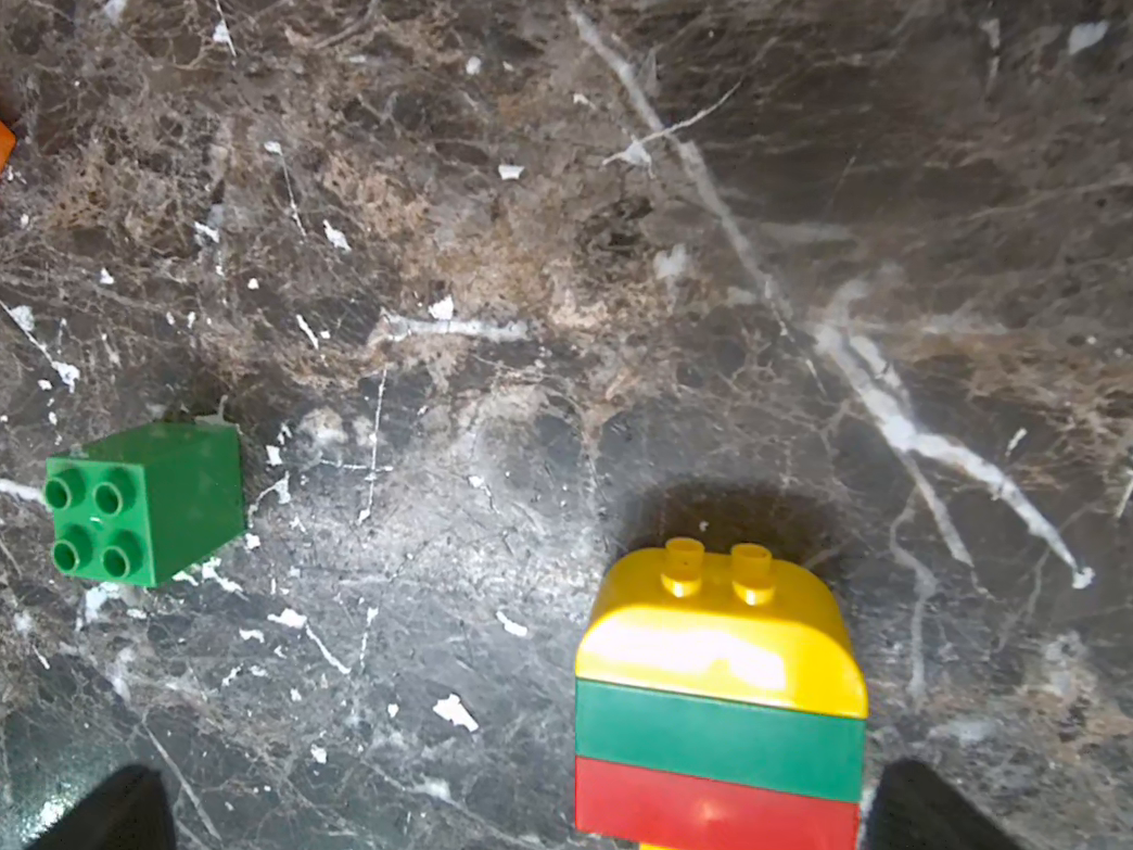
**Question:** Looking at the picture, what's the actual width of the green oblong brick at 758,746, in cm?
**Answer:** 1.8 cm.

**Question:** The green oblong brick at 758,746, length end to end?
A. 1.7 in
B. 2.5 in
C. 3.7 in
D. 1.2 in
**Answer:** B

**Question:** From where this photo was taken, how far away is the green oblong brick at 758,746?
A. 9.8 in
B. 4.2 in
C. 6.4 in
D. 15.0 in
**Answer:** C

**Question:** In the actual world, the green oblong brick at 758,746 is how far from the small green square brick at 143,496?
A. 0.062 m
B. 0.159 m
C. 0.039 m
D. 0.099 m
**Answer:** B

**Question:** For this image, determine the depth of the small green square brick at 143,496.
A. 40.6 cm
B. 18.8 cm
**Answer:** B

